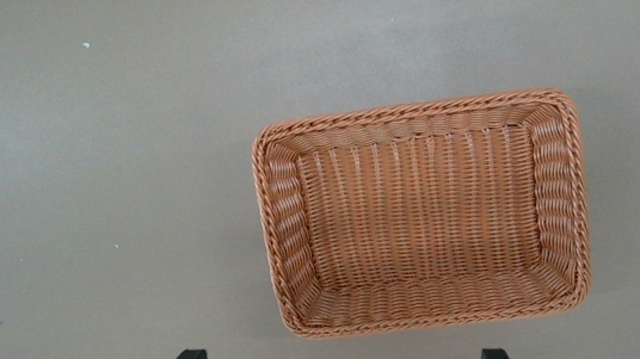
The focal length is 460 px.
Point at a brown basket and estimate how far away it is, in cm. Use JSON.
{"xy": [423, 215], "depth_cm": 55.8}
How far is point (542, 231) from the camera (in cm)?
55.4
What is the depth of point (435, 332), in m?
0.580
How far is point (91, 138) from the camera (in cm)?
56.4
